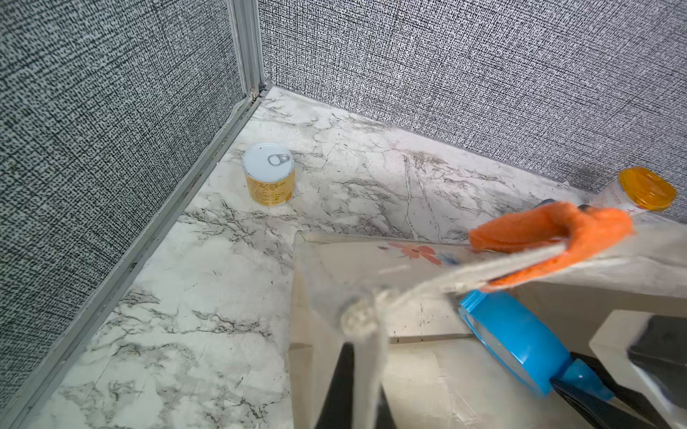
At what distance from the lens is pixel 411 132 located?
0.57m

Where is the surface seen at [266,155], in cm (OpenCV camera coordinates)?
(-12.9, -9.0, 36.6)

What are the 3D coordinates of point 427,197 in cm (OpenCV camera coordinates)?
(15.0, -3.8, 47.4)

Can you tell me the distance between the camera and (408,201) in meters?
0.46

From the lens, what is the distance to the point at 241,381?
10.64 inches

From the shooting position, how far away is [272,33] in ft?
1.67

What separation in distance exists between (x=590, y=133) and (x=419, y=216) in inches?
17.91

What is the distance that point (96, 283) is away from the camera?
1.074ft

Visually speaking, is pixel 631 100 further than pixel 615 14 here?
Yes

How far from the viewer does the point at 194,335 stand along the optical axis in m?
0.28

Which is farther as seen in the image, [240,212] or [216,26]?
[216,26]

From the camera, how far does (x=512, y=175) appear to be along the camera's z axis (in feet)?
1.85

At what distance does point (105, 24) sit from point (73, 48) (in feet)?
0.15

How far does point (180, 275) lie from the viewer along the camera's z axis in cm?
31.2

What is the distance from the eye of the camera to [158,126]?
0.36 metres

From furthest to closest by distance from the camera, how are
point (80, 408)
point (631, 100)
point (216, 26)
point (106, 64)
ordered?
point (631, 100)
point (216, 26)
point (106, 64)
point (80, 408)

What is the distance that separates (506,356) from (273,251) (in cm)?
30.1

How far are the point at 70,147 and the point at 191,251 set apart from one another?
0.16m

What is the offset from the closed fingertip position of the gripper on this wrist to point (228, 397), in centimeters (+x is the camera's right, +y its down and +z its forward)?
(-13.5, 13.2, 16.6)

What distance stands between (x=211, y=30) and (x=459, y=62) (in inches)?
18.53

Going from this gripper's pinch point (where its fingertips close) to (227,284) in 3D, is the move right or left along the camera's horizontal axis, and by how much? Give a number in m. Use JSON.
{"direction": "left", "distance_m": 0.165}

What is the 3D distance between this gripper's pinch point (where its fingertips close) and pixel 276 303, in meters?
0.25

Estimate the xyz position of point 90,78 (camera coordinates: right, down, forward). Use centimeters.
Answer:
(-28.8, -14.5, 26.5)

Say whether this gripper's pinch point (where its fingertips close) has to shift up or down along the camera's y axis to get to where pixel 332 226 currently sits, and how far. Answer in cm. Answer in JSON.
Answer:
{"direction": "up", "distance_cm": 3.8}

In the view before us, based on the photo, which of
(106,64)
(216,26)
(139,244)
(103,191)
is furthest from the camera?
(216,26)

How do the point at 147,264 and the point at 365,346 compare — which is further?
the point at 147,264

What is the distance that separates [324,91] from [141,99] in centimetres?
35.7
